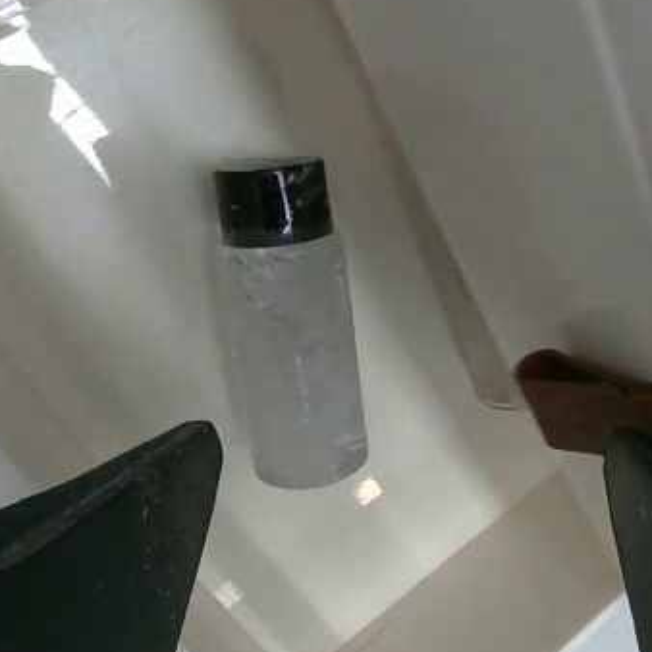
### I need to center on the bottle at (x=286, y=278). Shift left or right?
Left.

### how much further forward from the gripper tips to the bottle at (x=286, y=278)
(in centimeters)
6.8 cm.

